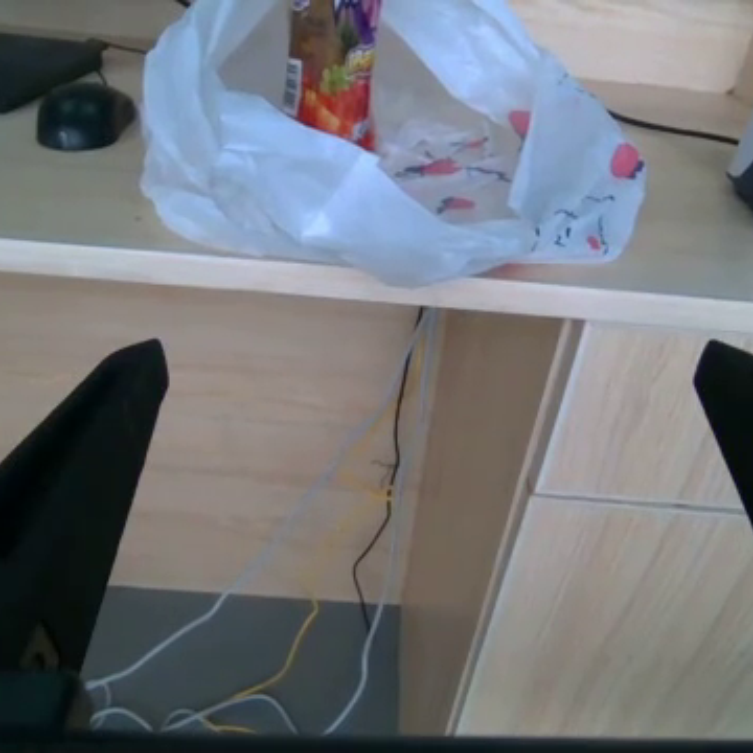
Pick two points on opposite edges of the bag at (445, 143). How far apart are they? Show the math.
Real size ≈ 27.8 cm
Edges: (147, 143), (628, 143)
Size in pixels = 628 - 147 = 481 px
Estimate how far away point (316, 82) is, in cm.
41.8
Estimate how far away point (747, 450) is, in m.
0.114
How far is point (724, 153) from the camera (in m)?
0.566
